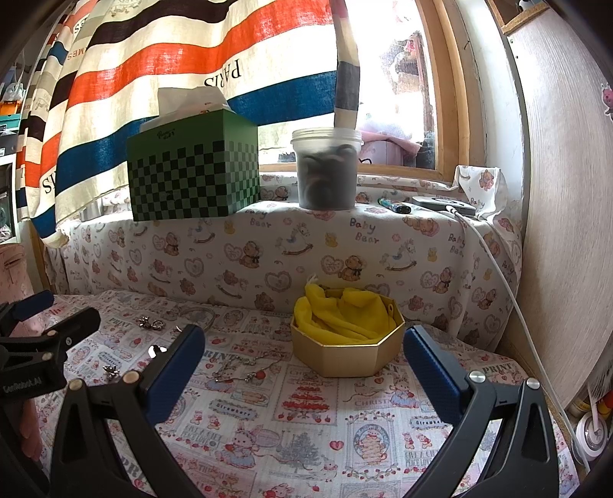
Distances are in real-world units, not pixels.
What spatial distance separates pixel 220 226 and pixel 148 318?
0.581 feet

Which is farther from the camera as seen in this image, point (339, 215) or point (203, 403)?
point (339, 215)

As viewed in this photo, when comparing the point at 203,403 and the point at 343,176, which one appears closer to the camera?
the point at 203,403

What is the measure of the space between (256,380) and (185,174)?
248mm

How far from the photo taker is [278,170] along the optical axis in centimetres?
40.9

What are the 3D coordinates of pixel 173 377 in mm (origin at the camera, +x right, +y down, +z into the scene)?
(-49, 45, 70)

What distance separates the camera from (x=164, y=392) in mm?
62

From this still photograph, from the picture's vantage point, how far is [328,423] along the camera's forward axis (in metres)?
0.16

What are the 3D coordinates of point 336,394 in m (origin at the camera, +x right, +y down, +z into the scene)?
(0.029, 0.124, 0.187)

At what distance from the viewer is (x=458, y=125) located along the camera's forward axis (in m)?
0.33

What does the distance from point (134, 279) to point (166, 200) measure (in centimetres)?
19.2

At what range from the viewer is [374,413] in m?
0.16

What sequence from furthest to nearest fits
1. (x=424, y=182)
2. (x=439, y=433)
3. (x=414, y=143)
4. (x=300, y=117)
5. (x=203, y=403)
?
(x=414, y=143) → (x=424, y=182) → (x=300, y=117) → (x=203, y=403) → (x=439, y=433)

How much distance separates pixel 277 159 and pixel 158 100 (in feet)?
0.81

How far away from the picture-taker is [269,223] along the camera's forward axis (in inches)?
11.21

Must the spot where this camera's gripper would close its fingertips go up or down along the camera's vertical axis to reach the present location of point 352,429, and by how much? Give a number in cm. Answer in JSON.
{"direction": "down", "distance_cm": 9.9}

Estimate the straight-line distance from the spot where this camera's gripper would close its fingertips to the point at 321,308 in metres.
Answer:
0.14

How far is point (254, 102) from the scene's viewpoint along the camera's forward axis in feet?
0.99

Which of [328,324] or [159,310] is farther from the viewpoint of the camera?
[159,310]

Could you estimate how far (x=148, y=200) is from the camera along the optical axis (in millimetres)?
270

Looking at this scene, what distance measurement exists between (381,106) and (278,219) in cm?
34.9

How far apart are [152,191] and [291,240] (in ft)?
0.68

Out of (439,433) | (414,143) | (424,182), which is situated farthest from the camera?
(414,143)

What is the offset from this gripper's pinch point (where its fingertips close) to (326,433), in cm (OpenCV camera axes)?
(1.6, 10.1, 1.8)

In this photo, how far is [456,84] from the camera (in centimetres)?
28.9

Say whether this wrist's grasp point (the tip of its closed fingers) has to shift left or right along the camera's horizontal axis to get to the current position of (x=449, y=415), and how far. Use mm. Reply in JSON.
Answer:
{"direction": "right", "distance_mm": 48}

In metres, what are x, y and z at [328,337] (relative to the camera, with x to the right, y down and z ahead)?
(0.023, 0.079, 0.226)
